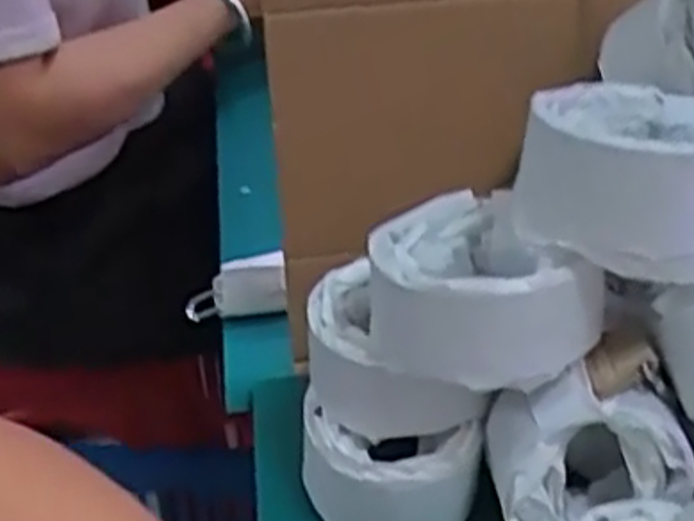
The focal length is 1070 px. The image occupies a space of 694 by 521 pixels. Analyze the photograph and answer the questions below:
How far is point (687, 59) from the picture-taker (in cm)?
49.2

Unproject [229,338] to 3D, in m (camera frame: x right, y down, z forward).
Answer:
(-0.073, 0.048, 0.664)

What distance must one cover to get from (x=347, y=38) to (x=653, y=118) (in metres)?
0.201

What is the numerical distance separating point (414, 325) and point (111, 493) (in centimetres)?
15.8

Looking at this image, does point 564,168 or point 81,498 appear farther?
point 564,168

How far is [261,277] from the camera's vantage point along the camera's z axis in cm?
66.8

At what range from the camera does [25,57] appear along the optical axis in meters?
0.731

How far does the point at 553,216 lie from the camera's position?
42.3 centimetres

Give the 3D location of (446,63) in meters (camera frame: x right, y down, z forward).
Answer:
(0.064, -0.127, 0.689)

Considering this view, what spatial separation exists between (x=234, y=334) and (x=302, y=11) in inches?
8.41

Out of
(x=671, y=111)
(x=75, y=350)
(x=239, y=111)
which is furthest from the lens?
(x=75, y=350)

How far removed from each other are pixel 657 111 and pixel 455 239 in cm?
10.3

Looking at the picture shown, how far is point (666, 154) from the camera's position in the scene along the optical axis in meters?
0.392

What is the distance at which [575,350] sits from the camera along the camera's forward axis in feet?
1.458

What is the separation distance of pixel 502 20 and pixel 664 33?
17.8 cm

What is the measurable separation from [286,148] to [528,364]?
31.6 cm

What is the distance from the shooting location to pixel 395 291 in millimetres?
438

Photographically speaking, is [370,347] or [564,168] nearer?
[564,168]

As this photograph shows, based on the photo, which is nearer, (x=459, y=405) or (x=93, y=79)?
(x=459, y=405)

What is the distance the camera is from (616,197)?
0.405 metres

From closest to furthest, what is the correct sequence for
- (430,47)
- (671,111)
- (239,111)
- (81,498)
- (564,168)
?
(81,498) < (564,168) < (671,111) < (430,47) < (239,111)

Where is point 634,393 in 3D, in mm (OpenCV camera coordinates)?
(124, 57, 460)

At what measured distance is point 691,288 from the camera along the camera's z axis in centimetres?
43.9
